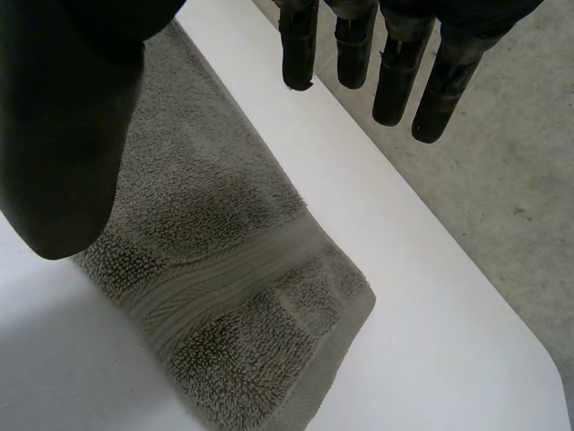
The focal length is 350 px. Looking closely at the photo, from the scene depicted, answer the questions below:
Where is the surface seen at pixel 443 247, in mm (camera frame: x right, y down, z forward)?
(254, 55, 560)

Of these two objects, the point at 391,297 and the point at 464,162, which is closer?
the point at 391,297

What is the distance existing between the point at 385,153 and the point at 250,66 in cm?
28.8

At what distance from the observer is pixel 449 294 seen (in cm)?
47.5

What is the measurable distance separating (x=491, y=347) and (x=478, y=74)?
398 mm

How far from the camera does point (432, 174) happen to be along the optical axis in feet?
1.999

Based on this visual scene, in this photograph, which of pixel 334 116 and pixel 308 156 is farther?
pixel 334 116

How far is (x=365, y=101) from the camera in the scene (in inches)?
25.19

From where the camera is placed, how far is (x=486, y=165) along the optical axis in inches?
22.13

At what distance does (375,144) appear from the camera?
25.41 inches

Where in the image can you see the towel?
(233, 278)

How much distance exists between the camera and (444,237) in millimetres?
590

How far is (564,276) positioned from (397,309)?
1.152 ft

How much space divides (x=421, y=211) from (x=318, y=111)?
23.7 cm

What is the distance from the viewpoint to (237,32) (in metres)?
0.548

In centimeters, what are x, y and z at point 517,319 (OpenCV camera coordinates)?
(39.1, 17.8, 58.5)

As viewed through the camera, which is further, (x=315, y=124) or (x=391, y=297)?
(x=315, y=124)

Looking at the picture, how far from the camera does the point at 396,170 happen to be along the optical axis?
0.636 m
